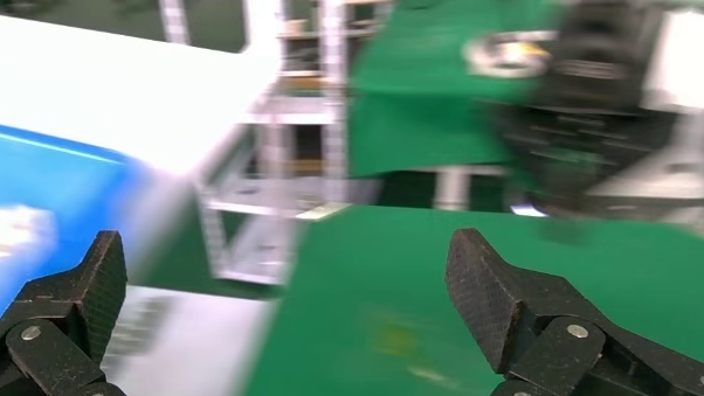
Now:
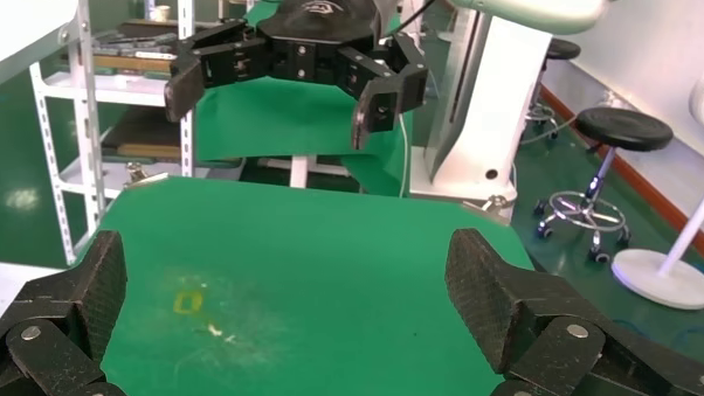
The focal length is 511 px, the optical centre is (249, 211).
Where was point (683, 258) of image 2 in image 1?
out of view
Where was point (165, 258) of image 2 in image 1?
[362, 295]
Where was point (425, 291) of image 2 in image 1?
[657, 330]
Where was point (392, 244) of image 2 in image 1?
[605, 274]
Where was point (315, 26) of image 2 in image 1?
[588, 92]
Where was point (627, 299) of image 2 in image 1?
out of view
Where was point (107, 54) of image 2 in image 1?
hidden
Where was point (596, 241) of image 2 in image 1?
out of view
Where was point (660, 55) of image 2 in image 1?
out of view
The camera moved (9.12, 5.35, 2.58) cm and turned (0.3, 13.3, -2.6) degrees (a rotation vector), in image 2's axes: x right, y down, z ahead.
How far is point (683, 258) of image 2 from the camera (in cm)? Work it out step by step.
Match in image 1: out of view, so can't triangulate
Estimated depth ≈ 215.8 cm
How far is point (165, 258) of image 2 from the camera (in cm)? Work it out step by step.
Match in image 1: (362, 295)
Lens distortion: small
Corrected for the turn = (362, 295) rotated by (-0.3, -13.3, 2.6) degrees = (238, 298)
Shift in x = 238 − 165 = 73 px
Pixels from centre = 238 − 249 = -11 px
Depth = (focal length × move right − pixels from centre × move ahead) / shift = (511 × 9.12 − (-11) × 2.58) / 73 = (4660.32 − (-28.38)) / 73 = 4688.7 / 73 = 64.2 cm
